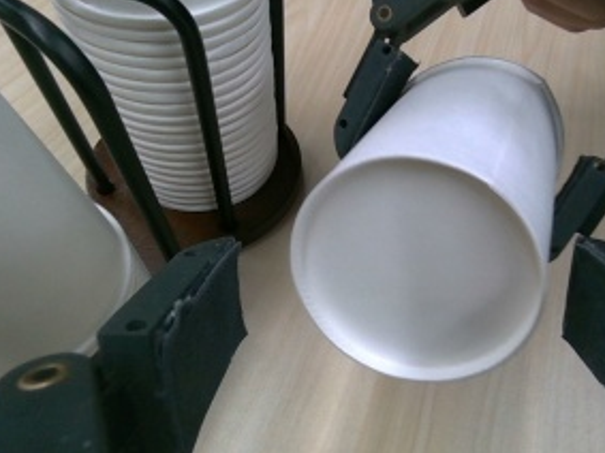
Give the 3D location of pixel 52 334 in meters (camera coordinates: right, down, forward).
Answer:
(-0.069, 0.030, 0.137)

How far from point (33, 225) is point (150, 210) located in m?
0.038

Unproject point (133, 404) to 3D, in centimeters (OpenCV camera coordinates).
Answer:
(-2.4, 2.6, 7.0)

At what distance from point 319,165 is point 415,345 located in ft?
0.567

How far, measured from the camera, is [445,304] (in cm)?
9.6

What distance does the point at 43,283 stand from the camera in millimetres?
128

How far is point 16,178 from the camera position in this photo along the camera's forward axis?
11.4 cm

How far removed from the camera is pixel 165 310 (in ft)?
0.236

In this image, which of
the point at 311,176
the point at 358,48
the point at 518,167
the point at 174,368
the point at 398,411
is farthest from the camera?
the point at 358,48

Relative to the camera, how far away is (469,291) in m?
0.092

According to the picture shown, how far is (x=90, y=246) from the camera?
14.3 cm

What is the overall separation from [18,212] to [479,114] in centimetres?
11.0

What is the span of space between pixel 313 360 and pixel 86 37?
0.481 ft

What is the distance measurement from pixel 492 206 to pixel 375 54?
84 millimetres

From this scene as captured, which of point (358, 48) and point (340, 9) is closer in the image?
point (358, 48)

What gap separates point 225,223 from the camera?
0.220m

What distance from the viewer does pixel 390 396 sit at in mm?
190

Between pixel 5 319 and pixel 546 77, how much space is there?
339 millimetres

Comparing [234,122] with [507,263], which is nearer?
[507,263]

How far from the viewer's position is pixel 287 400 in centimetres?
19.0

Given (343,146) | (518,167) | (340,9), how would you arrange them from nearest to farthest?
(518,167) < (343,146) < (340,9)

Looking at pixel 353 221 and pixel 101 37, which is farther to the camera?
pixel 101 37

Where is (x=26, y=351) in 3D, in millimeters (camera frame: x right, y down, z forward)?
(-74, 34, 134)
